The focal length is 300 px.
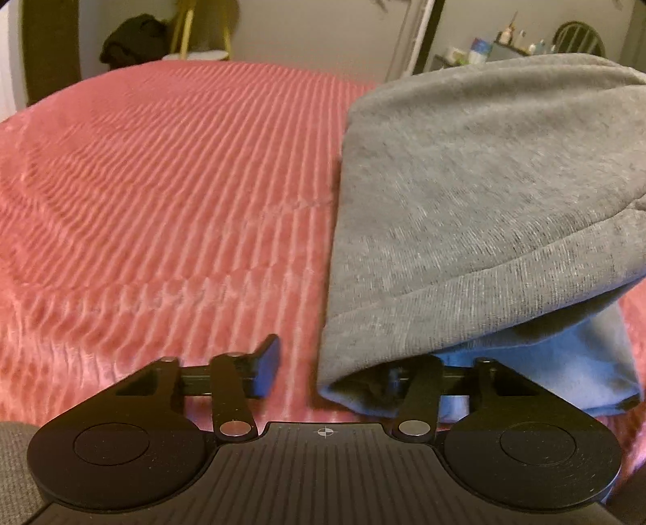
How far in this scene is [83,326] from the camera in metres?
0.12

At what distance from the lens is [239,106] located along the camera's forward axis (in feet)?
1.07

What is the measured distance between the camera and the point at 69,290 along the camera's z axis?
0.446 feet

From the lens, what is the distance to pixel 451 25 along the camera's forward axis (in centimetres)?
113.9

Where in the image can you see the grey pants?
[478, 210]

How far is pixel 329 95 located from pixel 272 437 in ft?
1.48

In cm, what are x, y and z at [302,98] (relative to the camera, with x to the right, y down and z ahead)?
(-2.8, -22.8, 37.6)

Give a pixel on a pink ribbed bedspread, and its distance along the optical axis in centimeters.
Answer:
(161, 194), 20.5 centimeters

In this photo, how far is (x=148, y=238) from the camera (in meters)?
0.17

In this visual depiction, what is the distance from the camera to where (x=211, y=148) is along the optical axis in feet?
0.84

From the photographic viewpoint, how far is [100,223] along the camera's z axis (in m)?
0.17

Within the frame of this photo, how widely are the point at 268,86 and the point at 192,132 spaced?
0.17 metres

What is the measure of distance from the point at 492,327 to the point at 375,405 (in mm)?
59

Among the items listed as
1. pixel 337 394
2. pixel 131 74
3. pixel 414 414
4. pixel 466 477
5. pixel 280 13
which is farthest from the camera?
pixel 280 13

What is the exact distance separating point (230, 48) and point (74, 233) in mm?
1811

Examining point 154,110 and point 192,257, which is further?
point 154,110

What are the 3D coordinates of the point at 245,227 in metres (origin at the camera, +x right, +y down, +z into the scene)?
(-0.052, -0.024, 0.198)

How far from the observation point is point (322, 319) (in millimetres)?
163

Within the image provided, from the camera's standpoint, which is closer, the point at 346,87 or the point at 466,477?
the point at 466,477
